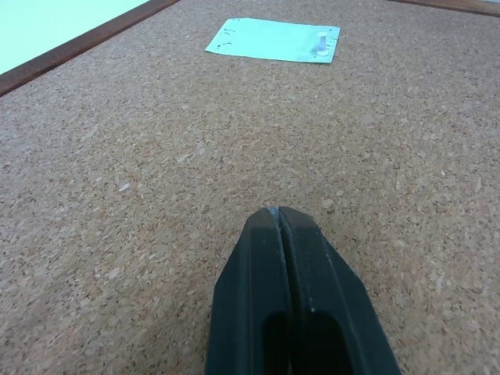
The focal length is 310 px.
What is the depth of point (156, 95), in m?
0.16
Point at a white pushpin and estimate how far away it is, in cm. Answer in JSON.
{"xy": [322, 46], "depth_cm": 18.1}
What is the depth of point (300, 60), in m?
0.17
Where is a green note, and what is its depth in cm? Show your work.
Pixel: (273, 40)
Edges: (215, 34), (335, 46)
Size in pixels = √((335 - 215)² + (46 - 34)²) = 121 px
Actual size ≈ 7.6 cm
Depth = focal length × actual size / size in pixels = 310 × 7.6 / 121 = 19.5 cm
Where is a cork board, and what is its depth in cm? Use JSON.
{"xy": [156, 156], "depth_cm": 12.9}
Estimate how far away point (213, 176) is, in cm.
12.0
